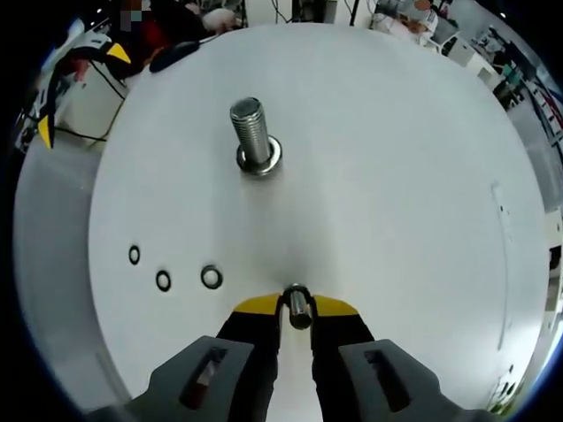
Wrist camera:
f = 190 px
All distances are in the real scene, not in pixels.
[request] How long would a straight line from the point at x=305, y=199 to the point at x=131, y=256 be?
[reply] 17.8 cm
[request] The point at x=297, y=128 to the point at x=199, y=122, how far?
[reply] 10.7 cm
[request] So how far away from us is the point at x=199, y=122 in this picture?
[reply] 17.5 cm
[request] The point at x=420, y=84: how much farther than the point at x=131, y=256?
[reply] 5.2 cm
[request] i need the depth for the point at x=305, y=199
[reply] 14.6 cm
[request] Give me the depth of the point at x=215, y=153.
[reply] 16.2 cm
